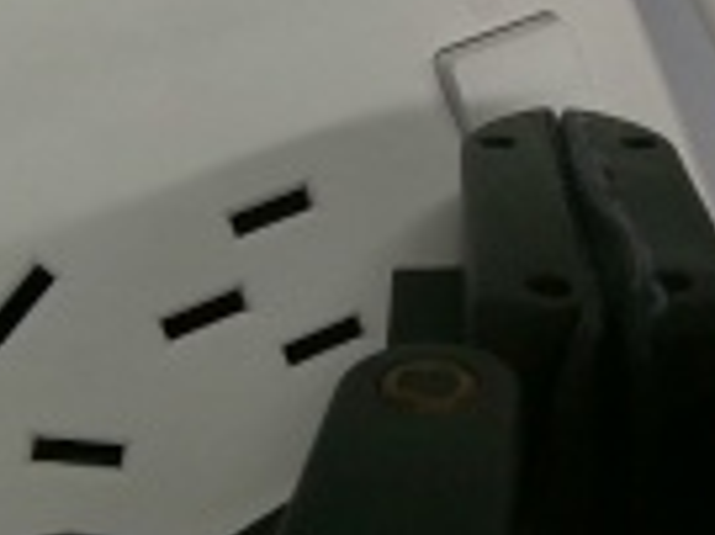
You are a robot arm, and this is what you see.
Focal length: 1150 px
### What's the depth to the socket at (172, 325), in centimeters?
~10.4 centimeters

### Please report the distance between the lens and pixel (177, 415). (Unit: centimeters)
~10.4 centimeters

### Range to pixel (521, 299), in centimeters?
~7.6 centimeters

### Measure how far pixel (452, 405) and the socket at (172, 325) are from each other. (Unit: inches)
~1.6 inches

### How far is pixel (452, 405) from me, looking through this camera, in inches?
~2.8 inches

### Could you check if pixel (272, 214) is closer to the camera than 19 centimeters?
yes

